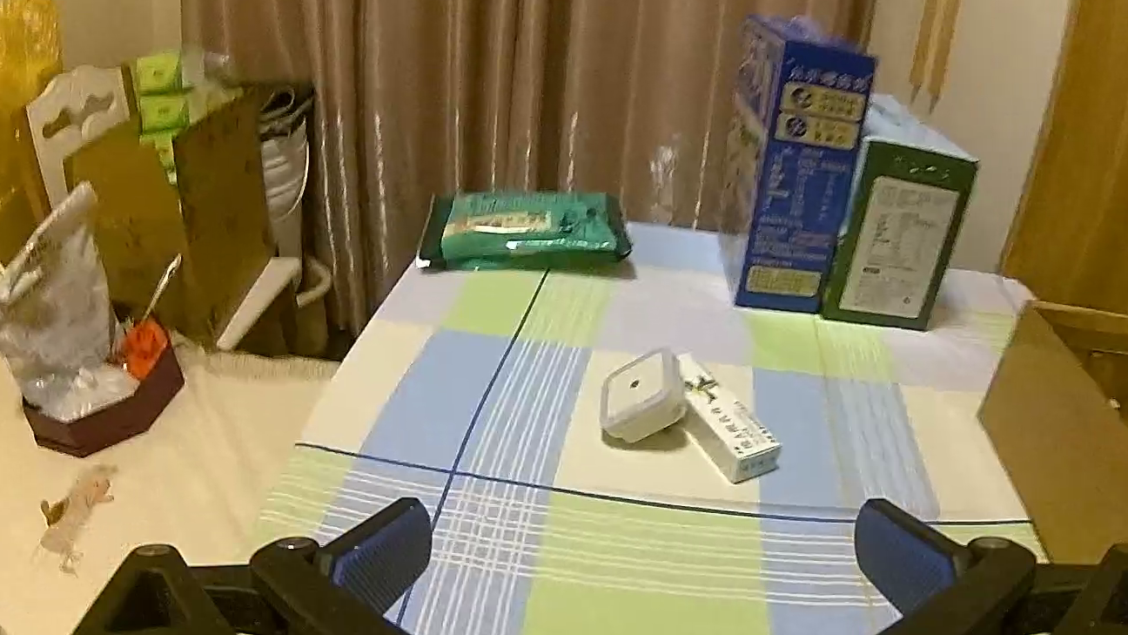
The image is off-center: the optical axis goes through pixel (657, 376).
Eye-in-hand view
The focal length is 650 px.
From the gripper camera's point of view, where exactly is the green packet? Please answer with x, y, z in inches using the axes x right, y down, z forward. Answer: -6.7, -4.8, 25.4
